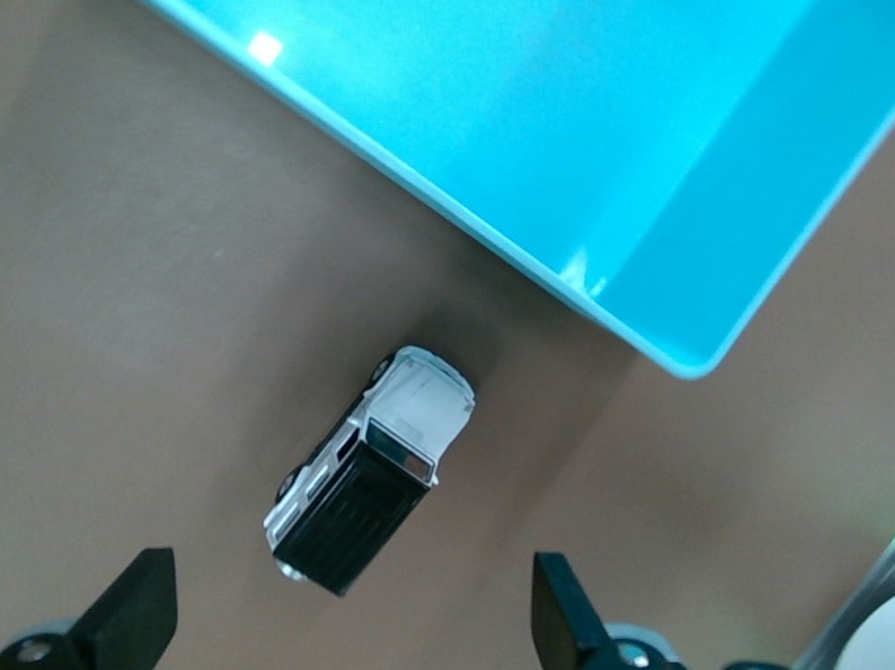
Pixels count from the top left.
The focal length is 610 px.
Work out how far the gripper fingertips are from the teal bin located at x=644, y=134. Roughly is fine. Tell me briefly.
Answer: It's 11 inches.
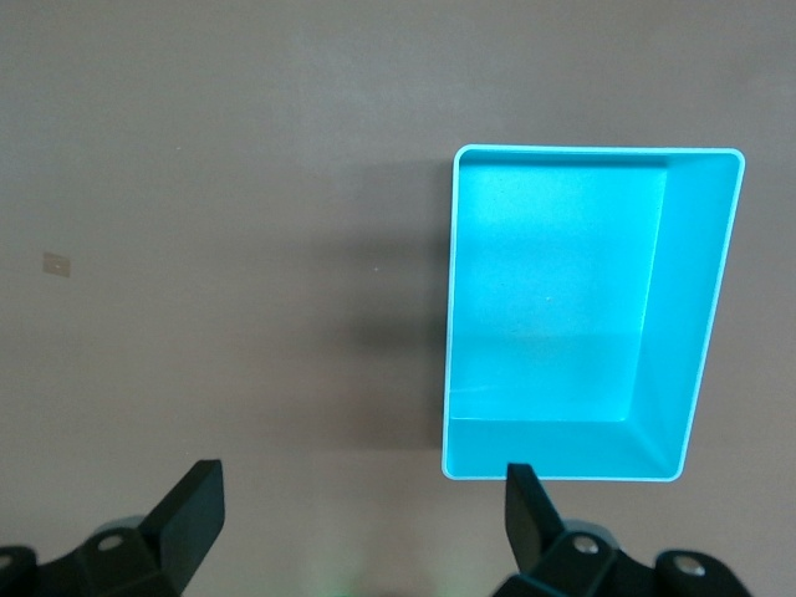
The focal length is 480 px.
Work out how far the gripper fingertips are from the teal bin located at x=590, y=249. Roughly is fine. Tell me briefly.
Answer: It's 17 inches.
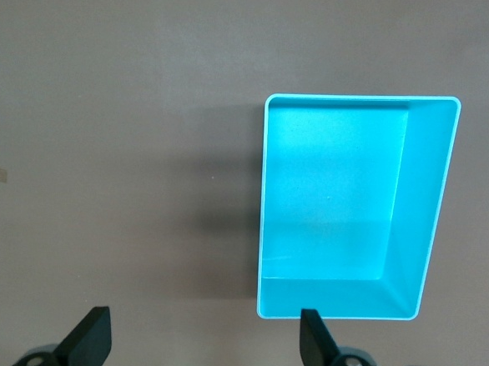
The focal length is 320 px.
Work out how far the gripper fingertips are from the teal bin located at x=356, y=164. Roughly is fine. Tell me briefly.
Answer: It's 17 inches.
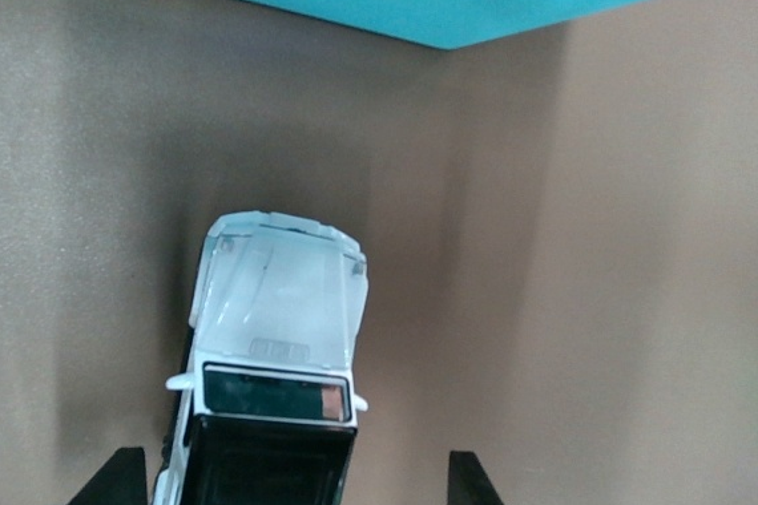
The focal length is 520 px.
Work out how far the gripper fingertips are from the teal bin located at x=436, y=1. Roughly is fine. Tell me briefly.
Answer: It's 5 inches.
